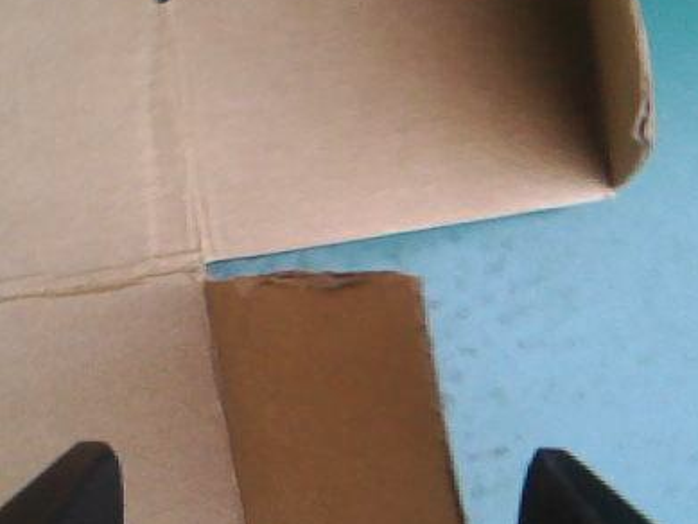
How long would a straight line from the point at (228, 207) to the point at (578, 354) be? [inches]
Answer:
3.9 inches
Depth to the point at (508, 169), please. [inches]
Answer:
9.3 inches
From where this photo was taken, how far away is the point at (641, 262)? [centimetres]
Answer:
24.4 centimetres
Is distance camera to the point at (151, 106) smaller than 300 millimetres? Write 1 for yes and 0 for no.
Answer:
1
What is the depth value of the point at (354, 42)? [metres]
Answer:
0.225 metres
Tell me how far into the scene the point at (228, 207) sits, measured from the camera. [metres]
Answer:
0.212 metres
